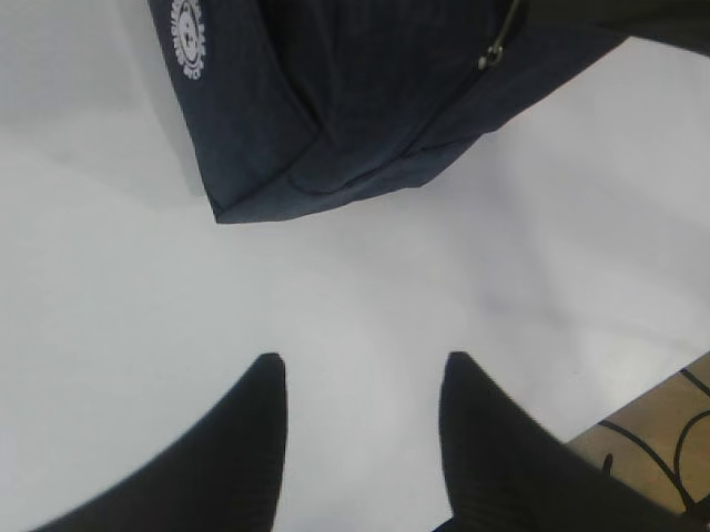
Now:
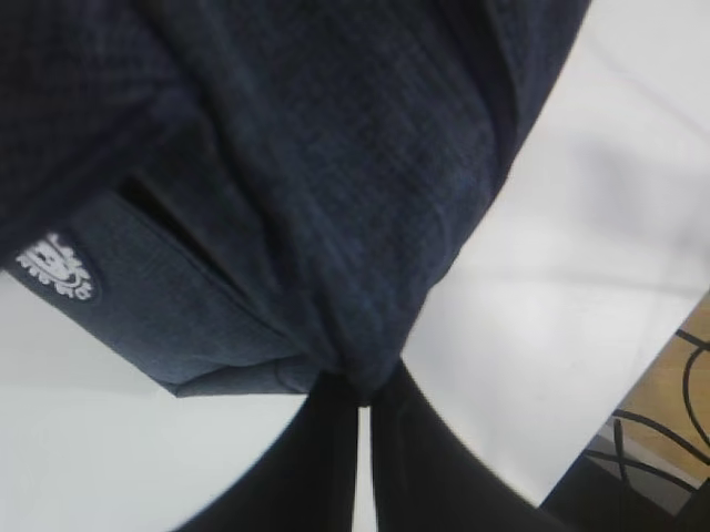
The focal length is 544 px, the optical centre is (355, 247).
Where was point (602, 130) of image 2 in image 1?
[679, 185]
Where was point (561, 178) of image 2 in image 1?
[636, 213]
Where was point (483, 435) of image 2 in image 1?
[520, 385]
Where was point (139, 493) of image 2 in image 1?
[277, 336]
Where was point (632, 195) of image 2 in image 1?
[688, 243]
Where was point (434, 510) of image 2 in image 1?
on the gripper
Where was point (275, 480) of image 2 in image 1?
on the gripper
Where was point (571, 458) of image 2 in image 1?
[582, 428]
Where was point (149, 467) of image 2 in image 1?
[288, 320]
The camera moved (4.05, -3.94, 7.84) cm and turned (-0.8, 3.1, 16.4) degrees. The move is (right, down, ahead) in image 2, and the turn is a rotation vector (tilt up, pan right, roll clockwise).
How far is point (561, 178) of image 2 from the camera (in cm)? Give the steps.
Same point in image 1: (636, 213)
Lens distortion: small
Corrected for the turn = (636, 213) rotated by (0.8, -3.1, -16.4) degrees = (579, 134)
Parallax in y = 134 - 178 = -44 px
Pixels from centre = 134 - 247 = -113 px
Depth = (focal length * move down - pixels from centre * move ahead) / parallax = (544 * (-3.94) - (-113) * 7.84) / (-44) = (-2143.36 - (-885.92)) / (-44) = -1257.44 / (-44) = 28.6 cm
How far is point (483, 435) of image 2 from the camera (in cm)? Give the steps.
Same point in image 1: (520, 385)
Lens distortion: small
Corrected for the turn = (520, 385) rotated by (0.8, -3.1, -16.4) degrees = (519, 328)
Parallax in y = 328 - 435 = -107 px
Pixels from centre = 328 - 247 = 81 px
Depth = (focal length * move down - pixels from centre * move ahead) / parallax = (544 * (-3.94) - 81 * 7.84) / (-107) = (-2143.36 - 635.04) / (-107) = -2778.4 / (-107) = 26.0 cm
